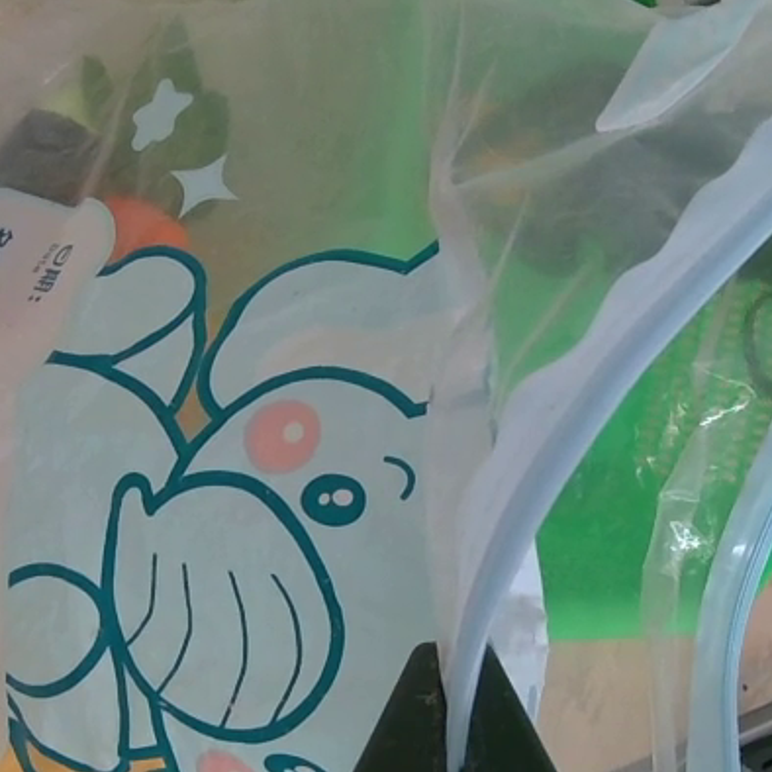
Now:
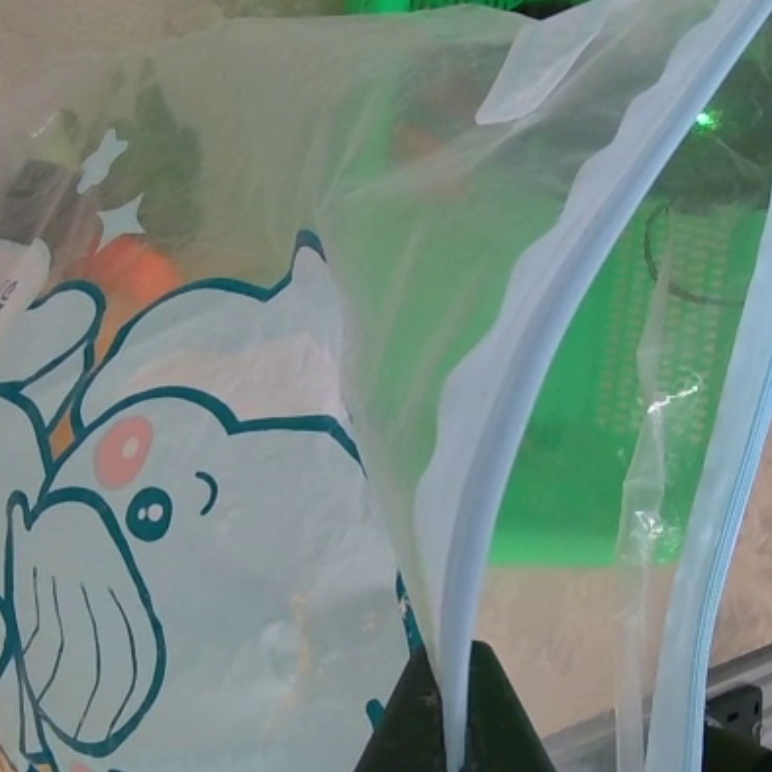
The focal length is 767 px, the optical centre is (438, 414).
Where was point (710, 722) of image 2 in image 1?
[745, 769]
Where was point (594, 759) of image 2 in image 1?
out of view
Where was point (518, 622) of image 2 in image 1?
[545, 671]
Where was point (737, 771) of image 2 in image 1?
out of view
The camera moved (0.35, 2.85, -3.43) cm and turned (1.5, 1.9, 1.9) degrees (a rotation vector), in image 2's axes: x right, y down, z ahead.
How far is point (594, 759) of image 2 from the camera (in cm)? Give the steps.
Same point in image 1: out of view, so can't triangulate
Depth ≈ 51.4 cm
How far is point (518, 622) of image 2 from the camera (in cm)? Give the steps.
Same point in image 1: (545, 671)
Lens distortion: small
With the camera's turn undone = (545, 671) rotated by (-1.5, -1.9, -1.9) degrees = (529, 689)
Parallax in y = 689 − 622 = 67 px
Pixels from centre = 689 − 414 = 275 px
Depth = (focal length × move down − pixels from centre × move ahead) ÷ parallax = (767 × 2.85 − 275 × (-3.43)) ÷ 67 = (2185.95 − (-943.25)) ÷ 67 = 3129.2 ÷ 67 = 46.7 cm
